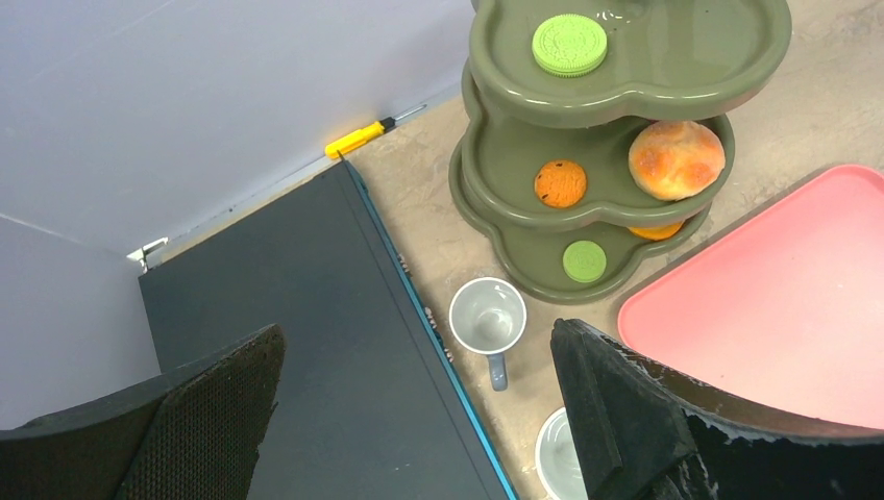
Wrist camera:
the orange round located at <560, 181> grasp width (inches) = 1.6
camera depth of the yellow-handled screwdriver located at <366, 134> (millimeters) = 586
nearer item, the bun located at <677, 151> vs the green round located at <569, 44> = green round
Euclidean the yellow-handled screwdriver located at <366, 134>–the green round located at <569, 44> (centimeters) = 36.9
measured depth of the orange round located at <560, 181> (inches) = 14.2
